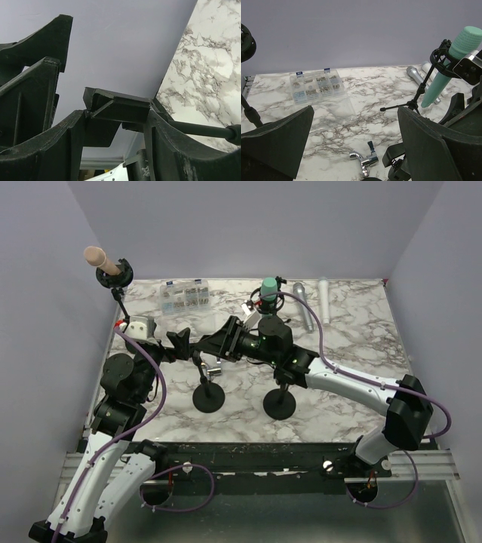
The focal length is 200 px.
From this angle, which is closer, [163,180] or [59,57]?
[163,180]

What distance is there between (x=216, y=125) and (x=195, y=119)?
0.062m

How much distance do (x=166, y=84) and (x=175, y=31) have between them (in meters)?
0.169

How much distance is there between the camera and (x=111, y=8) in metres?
0.526

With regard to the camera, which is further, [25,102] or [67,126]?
[25,102]

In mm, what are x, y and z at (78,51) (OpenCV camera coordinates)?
(-120, -111, 561)

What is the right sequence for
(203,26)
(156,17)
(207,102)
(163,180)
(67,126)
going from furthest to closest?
(156,17)
(203,26)
(207,102)
(67,126)
(163,180)

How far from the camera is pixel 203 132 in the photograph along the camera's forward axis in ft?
0.642

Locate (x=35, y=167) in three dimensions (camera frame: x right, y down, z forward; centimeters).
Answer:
(-2.7, 2.4, 6.2)

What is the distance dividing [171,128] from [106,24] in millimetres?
490

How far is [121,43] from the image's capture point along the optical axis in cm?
58.1

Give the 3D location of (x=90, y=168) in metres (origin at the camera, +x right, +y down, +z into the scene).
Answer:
(-0.117, 0.302, 0.762)

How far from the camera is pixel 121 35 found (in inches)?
22.38

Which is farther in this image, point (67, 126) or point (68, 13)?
point (68, 13)

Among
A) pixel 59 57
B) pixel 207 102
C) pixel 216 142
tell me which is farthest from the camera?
pixel 207 102

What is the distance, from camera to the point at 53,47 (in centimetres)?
23.1

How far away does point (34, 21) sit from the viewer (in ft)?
1.616

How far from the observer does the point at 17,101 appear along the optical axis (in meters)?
0.147

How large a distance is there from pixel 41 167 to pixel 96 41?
1.714 feet

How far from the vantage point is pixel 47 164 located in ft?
0.236

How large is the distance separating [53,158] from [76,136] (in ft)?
0.119

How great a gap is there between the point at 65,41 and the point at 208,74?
35.3 cm

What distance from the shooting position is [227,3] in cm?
43.3
